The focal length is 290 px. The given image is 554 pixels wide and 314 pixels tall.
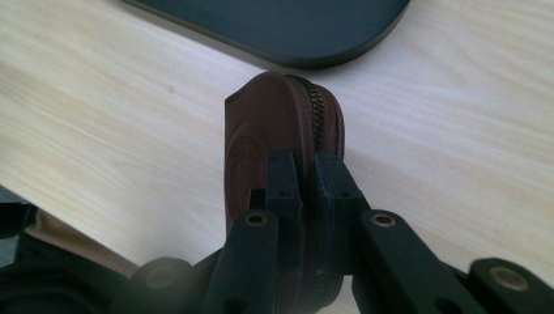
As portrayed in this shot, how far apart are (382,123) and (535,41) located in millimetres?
110

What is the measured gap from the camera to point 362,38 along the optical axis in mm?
204

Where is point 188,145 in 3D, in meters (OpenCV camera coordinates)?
(-0.072, -0.009, 0.234)

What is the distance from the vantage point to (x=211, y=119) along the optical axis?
23.0cm

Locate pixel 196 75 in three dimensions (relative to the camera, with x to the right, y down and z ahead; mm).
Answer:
(-65, -66, 231)

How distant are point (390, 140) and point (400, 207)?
4.9 cm

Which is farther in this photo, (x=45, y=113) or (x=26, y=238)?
(x=26, y=238)

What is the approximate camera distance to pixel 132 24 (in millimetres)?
239

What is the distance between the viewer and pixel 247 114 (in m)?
0.14

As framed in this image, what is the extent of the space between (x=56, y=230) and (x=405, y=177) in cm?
38.4

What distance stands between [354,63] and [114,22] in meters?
0.20

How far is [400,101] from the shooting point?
0.670 feet

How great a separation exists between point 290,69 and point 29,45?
0.24 metres

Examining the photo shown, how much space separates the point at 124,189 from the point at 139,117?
6.4 centimetres

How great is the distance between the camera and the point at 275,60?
21.1cm

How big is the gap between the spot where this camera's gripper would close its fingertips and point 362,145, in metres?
0.11

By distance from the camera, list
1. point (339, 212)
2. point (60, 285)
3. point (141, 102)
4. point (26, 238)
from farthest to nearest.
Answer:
point (26, 238)
point (60, 285)
point (141, 102)
point (339, 212)

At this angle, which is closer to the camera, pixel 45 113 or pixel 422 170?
pixel 422 170

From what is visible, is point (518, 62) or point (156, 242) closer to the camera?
point (518, 62)

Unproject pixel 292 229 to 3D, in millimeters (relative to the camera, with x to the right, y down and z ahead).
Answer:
(4, 19, 75)

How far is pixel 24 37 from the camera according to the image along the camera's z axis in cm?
26.0

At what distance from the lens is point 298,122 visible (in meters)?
0.11

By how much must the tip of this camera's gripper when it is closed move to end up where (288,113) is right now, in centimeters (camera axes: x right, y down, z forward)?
(-0.4, -2.4, 0.1)

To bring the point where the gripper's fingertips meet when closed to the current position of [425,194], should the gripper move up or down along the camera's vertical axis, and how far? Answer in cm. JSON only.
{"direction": "down", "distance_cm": 2.1}

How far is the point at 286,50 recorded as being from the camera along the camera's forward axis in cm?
21.5

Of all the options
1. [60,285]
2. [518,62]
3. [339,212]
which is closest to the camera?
[339,212]

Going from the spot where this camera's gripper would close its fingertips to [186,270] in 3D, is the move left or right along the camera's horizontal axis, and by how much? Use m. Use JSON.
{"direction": "left", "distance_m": 0.027}
